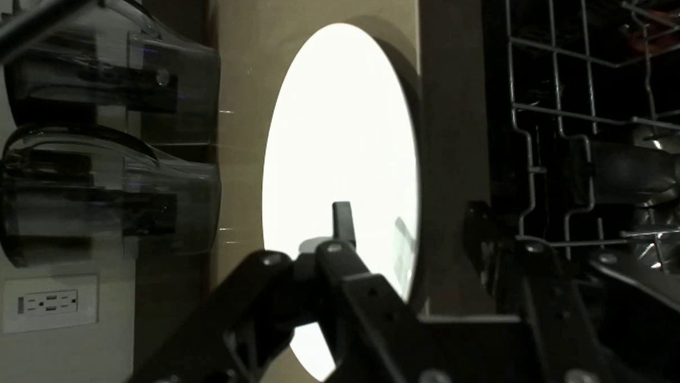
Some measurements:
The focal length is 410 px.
Prompt: Of the spot at column 319, row 209 and the spot at column 228, row 328, which one is farther from the camera?
Response: The spot at column 319, row 209

Prompt: From where this photo was taken, how far away is the spot at column 407, row 42 (cm)?
Response: 19.1cm

Prompt: What depth would a depth sensor at the camera report for the spot at column 467, row 326 (cm)?
Response: 9.6cm

Prompt: Work out how far the spot at column 486, row 301 is from the camera's viewpoint. Give it in cm.
Response: 19.4cm

Prompt: Relative to the camera, is the spot at column 369, row 116 nearer than the spot at column 220, row 133? True or false?
Response: True

Prompt: Roughly how far is the spot at column 228, row 328 from the spot at column 467, row 326 in the actual scene (cm)?
Response: 5.4cm

Prompt: Find the real distance, not the image one, between the spot at column 486, row 301 and the spot at column 369, row 116. Give it in cm.
Response: 11.0cm

